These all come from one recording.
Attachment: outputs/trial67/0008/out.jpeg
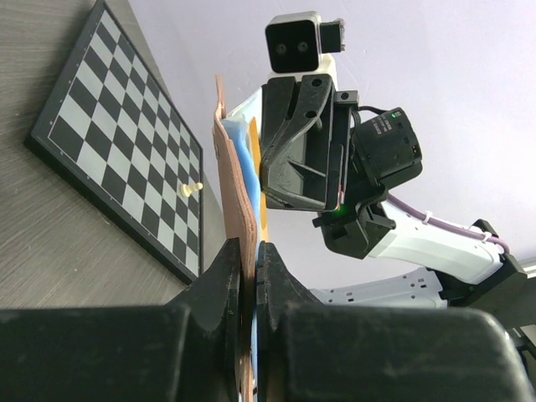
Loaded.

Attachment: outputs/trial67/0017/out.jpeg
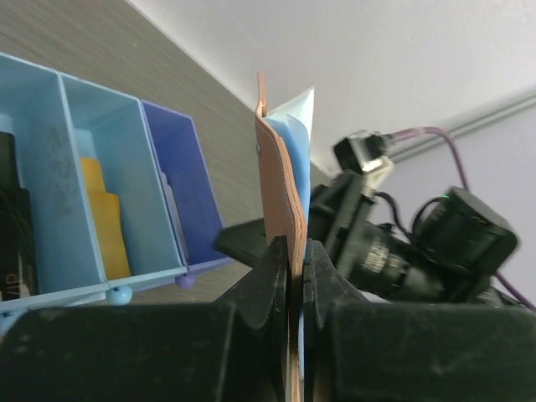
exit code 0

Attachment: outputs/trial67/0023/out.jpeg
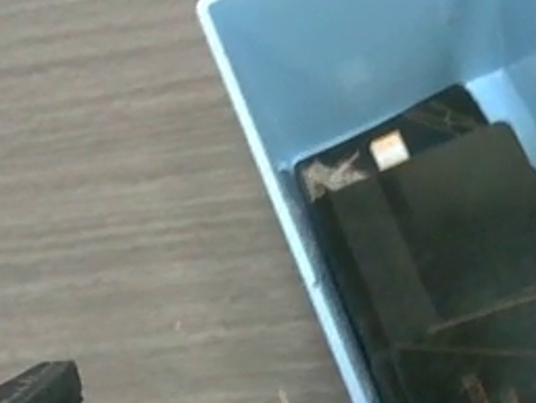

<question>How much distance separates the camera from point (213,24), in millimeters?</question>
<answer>I'd say 207 millimeters.</answer>
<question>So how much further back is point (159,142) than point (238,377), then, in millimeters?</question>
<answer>Something like 46 millimeters.</answer>
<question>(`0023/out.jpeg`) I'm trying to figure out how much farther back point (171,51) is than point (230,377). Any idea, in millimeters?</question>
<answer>The gap is 63 millimeters.</answer>
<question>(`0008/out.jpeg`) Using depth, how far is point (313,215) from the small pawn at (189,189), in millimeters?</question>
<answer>Looks like 351 millimeters.</answer>
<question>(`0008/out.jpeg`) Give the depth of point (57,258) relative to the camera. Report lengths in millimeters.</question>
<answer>Its depth is about 308 millimeters.</answer>
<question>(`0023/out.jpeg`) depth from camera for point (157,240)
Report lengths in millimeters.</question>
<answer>Its depth is about 266 millimeters.</answer>
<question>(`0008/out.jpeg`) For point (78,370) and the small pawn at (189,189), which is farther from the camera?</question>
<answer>Farther: the small pawn at (189,189)</answer>
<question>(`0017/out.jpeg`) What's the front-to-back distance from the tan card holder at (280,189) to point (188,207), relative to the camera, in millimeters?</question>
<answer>Around 274 millimeters deeper.</answer>
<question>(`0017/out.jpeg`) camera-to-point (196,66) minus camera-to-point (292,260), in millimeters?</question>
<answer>Around 494 millimeters deeper.</answer>
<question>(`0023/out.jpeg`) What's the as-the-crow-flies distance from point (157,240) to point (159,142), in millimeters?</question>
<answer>I get 34 millimeters.</answer>
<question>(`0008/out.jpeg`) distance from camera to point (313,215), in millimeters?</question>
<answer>825 millimeters or so.</answer>
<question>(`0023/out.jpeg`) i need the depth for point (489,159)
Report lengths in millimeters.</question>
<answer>About 220 millimeters.</answer>
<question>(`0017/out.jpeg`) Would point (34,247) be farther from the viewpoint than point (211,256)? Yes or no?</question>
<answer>no</answer>
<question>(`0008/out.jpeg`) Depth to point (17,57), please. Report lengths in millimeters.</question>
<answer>It's 335 millimeters away.</answer>
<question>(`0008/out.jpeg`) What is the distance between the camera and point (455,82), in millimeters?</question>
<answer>Depth: 711 millimeters.</answer>
